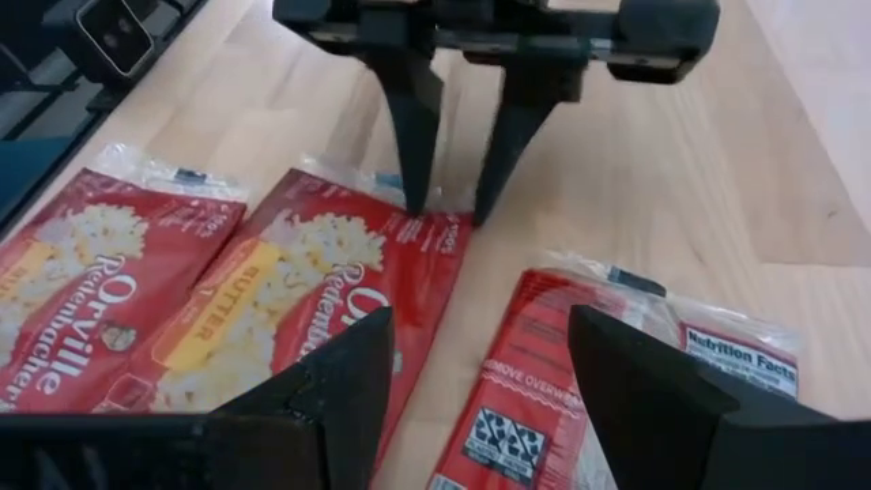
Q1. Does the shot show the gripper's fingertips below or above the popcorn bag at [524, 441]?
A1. Above.

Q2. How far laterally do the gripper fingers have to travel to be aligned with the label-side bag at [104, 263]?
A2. 15.8 cm to the left.

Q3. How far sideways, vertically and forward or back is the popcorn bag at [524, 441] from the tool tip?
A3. 1.7 cm to the right; 4.9 cm down; 1.2 cm forward.

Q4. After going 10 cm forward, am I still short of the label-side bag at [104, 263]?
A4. No.

